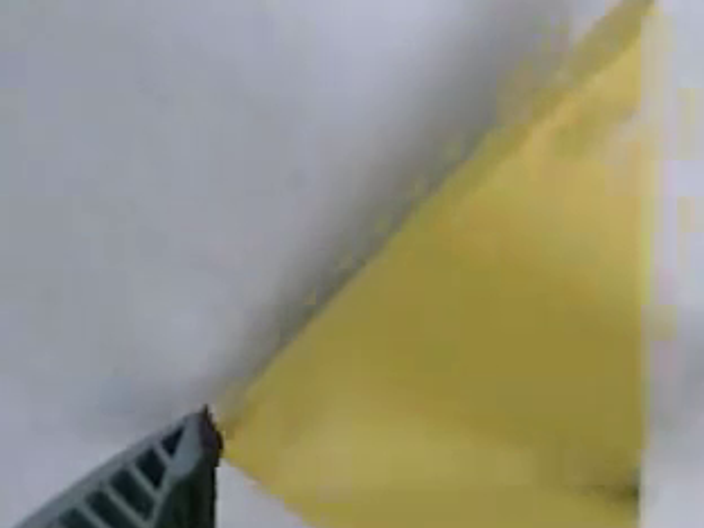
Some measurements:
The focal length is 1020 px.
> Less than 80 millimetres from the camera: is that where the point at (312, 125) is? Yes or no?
no
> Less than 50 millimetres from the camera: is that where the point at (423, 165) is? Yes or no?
no
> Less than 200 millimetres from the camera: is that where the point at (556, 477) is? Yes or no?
yes
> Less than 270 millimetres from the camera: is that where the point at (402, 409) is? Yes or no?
yes
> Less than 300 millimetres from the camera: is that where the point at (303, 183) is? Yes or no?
yes
